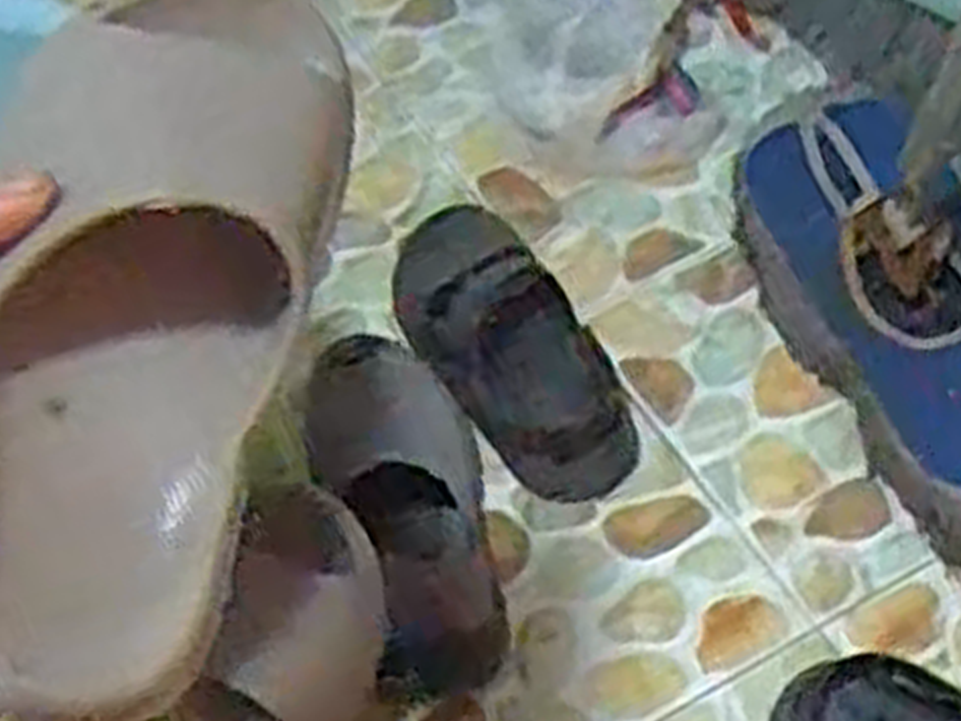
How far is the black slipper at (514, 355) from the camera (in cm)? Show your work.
Edge pixels: (414, 228), (619, 486)
Physical size parallel to the image plane ~ 22.2 cm
Size in the image = sqrt((619 - 414)**2 + (486 - 228)**2) = 330 px
Focal length ~ 1600 px
Depth = focal length * physical size / size in the image = 1600 * 22.2 / 330 = 107.6 cm
